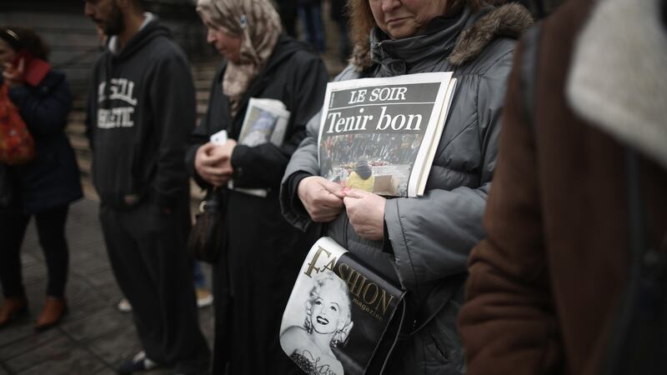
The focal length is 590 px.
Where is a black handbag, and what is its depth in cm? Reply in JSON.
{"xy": [208, 228], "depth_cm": 169.7}
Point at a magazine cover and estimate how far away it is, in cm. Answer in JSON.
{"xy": [384, 132], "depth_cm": 110.2}
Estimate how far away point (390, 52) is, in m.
1.148
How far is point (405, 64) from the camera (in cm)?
114.6
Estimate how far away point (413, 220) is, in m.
1.012
